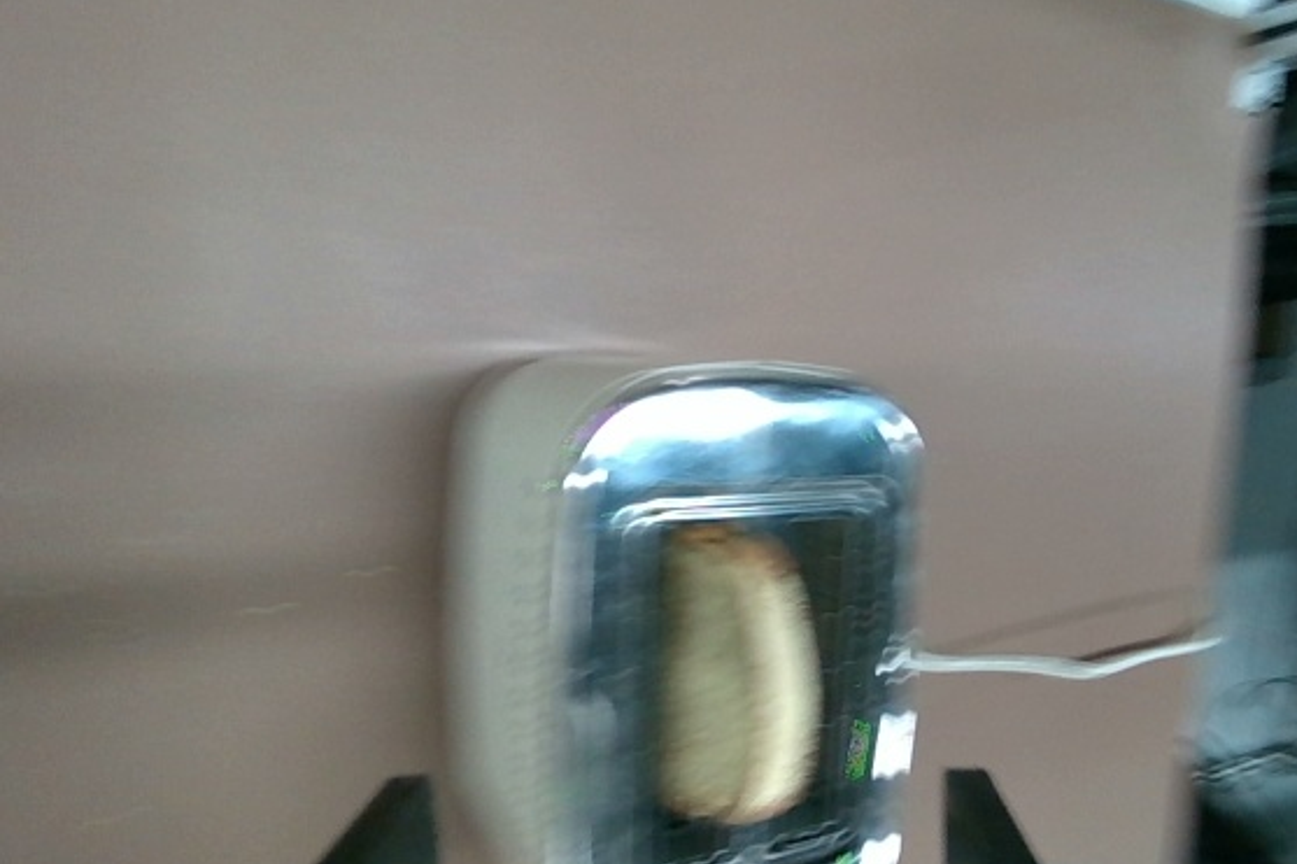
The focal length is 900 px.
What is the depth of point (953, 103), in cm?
58.4
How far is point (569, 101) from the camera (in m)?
0.459
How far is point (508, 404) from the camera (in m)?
0.388
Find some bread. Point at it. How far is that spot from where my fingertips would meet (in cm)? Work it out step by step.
Where the fingertips would meet: pixel (691, 792), depth ≈ 16.4 cm
Bread: pixel (739, 671), depth ≈ 31.3 cm
Forward = object depth − fingertip depth = 31.3 − 16.4 = 14.9 cm
Right of the fingertips ≈ 0.7 cm
Down from the fingertips ≈ 1.2 cm
Total distance = √(forward² + right² + down²) = √(14.9² + 0.7² + 1.2²) = 15.0 cm
